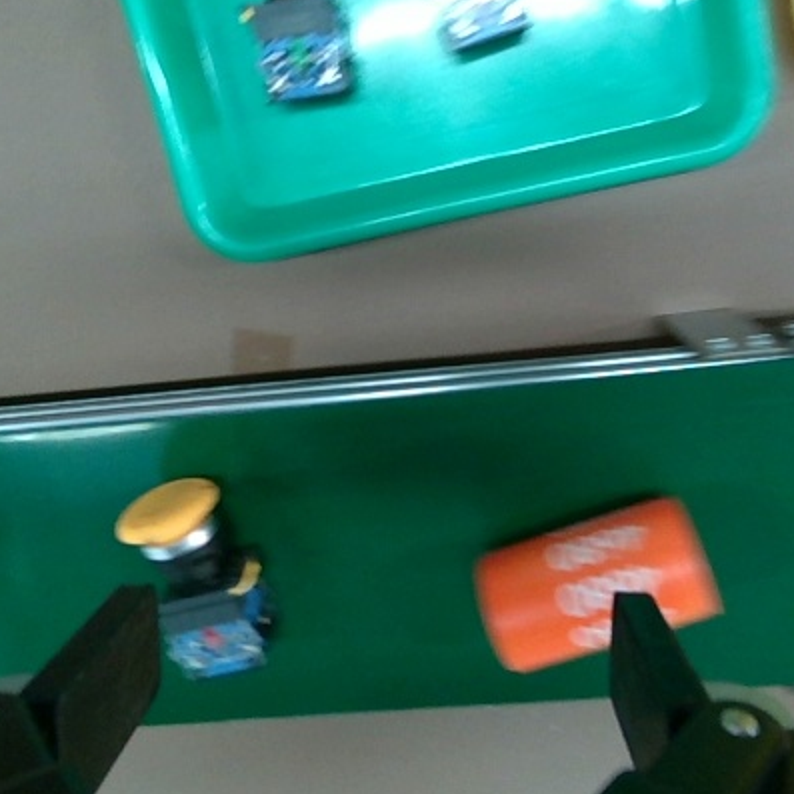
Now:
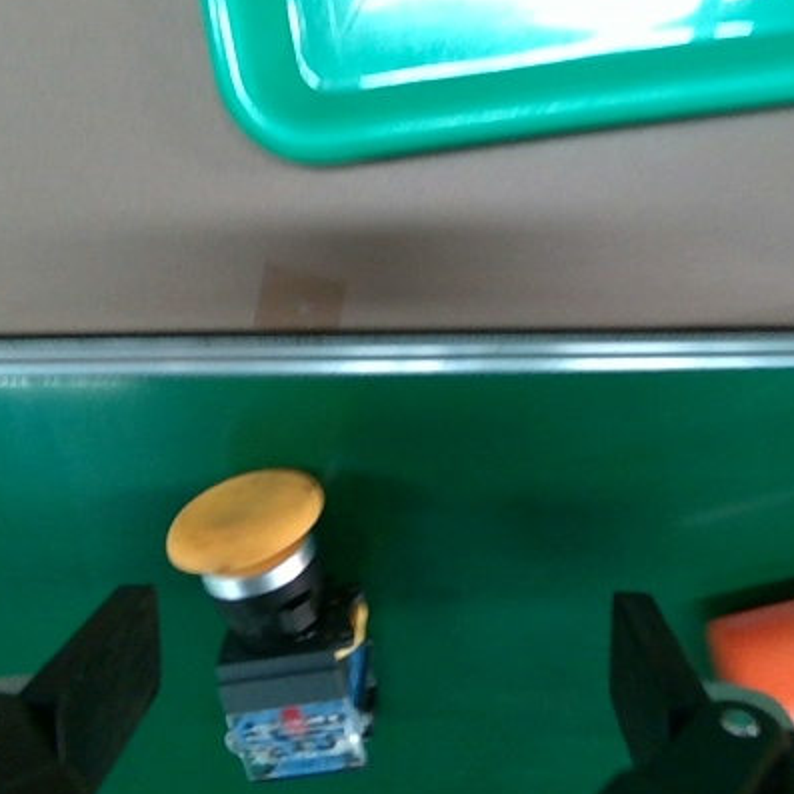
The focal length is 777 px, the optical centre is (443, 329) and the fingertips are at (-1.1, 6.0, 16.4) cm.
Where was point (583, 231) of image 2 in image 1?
[456, 288]
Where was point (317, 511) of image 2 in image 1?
[214, 501]
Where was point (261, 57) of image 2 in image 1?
[213, 194]
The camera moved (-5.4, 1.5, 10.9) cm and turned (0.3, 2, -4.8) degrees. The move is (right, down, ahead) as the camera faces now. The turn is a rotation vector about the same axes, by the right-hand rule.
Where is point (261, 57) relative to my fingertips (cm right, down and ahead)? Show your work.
Same point in image 1: (213, 194)
Lens distortion: small
Without the rotation = (213, 194) rotated by (-0.3, -2, 4.8) degrees = (196, 177)
Disparity in y = 177 - 57 = 120 px
Pixels from centre = 177 - 329 = -152 px
Depth = (focal length · move down - pixels from centre · move ahead) / disparity = (777 · 1.5 - (-152) · 10.9) / 120 = (1165.5 - (-1656.8)) / 120 = 2822.3 / 120 = 23.5 cm
Right of the camera = (x - centre x) · depth / focal length = (261 - 443) · 23.5 / 777 = -5.5 cm
Down from the camera = (y - centre y) · depth / focal length = (57 - 329) · 23.5 / 777 = -8.2 cm
Offset = (right, down, depth) - fingertips = (-5.5, -8.2, 23.5) - (-1.1, 6.0, 16.4) = (-4.4, -14.2, 7.1) cm
Between the fingers? no
